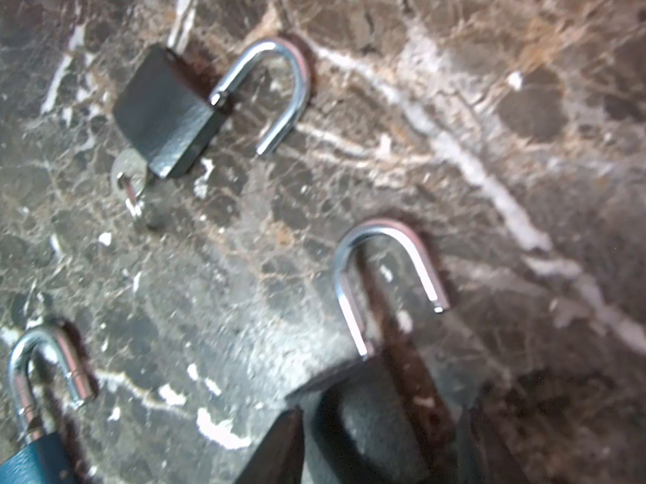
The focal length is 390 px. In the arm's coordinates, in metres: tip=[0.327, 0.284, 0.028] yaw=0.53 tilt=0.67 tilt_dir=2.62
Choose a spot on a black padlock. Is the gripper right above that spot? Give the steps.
Black padlock: at (367, 432)
Going straight down, the gripper lands at: (374, 429)
Error right in the image ≈ -0.002 m
Error up in the image ≈ -0.001 m
Image right, in the arm's axes = (cos(yaw), sin(yaw)) = (cos(0.53), sin(0.53)) = (0.863, 0.506)
Image up, in the arm's axes = (-sin(yaw), cos(yaw)) = (-0.506, 0.863)
Move = error right × image right + error up × image up = -0.002 × (0.863, 0.506) + (-0.001) × (-0.506, 0.863) = (-0.001, -0.002) m
New position = tip + move = (0.327, 0.284) + (-0.001, -0.002) = (0.326, 0.282) m
Length of the move = √((-0.001)² + (-0.002)²) = 0.002 m
Lined up (within 0.02 m)? 0.002 < 0.02, so yes
